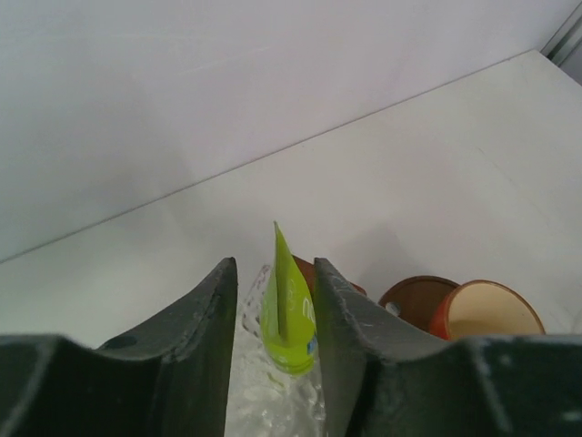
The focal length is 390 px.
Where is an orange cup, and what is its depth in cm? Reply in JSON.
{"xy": [482, 309], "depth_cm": 24.4}
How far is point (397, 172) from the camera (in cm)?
38.6
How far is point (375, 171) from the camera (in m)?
0.382
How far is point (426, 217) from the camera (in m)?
0.365
